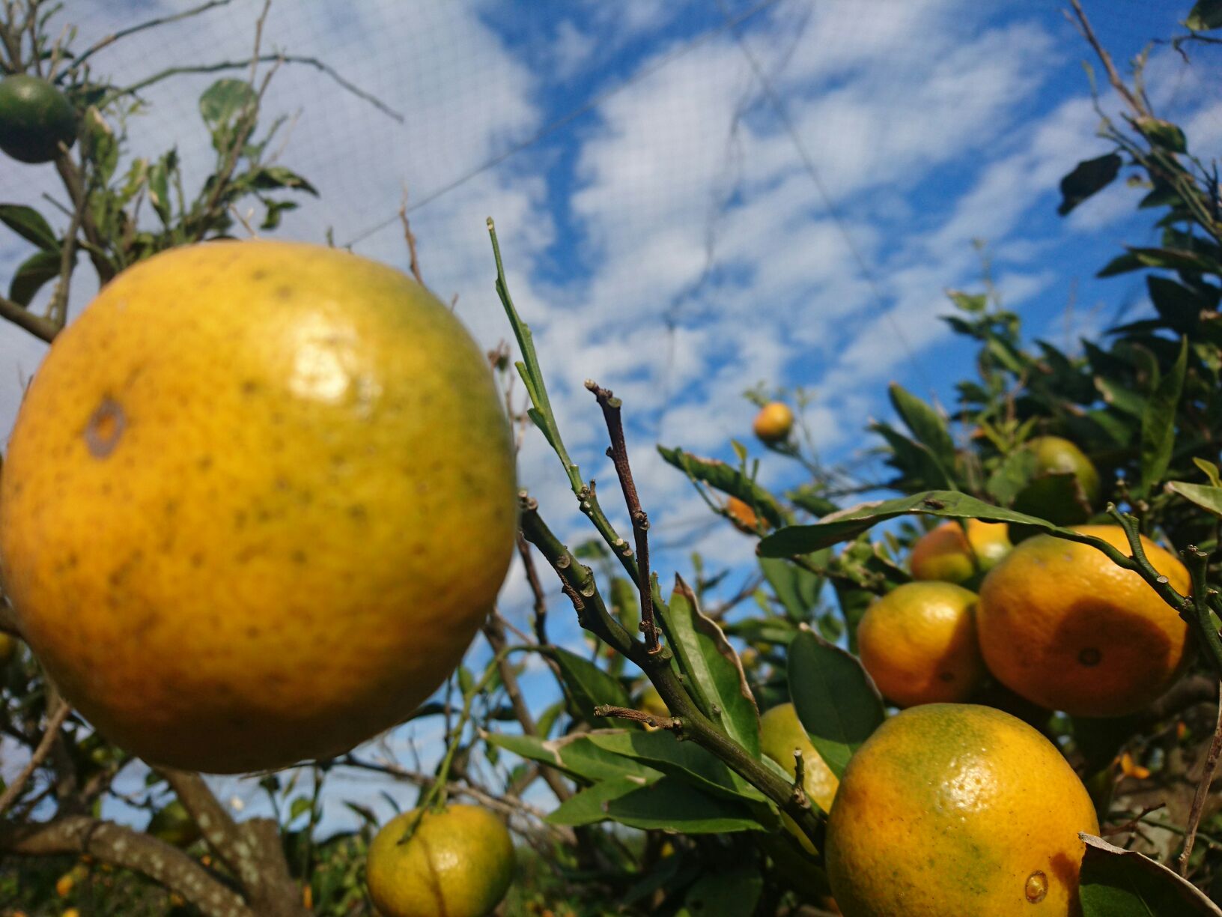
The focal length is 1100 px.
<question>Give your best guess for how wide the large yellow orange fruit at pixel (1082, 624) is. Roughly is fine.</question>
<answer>62 millimetres</answer>
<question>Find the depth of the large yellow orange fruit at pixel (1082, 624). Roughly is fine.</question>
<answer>323 millimetres</answer>
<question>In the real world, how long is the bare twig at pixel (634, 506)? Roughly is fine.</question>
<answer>61 millimetres</answer>
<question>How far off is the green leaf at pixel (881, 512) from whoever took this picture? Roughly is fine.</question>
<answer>291 millimetres</answer>
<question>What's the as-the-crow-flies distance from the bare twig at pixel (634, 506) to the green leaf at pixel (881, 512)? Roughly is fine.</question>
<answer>84 millimetres</answer>
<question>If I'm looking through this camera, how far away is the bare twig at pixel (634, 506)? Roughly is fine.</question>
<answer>239 millimetres</answer>
